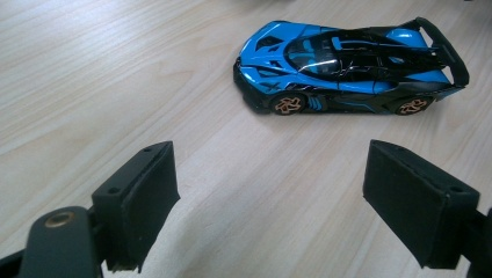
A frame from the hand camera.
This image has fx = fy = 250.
> In this image, is the car narrower than 2.4cm?
Options: No | Yes
No
> camera to the car distance pls
Options: 22.5cm | 16.0cm
16.0cm
> what length is the car
Options: 109.8cm | 29.7cm | 57.1cm | 15.4cm
15.4cm
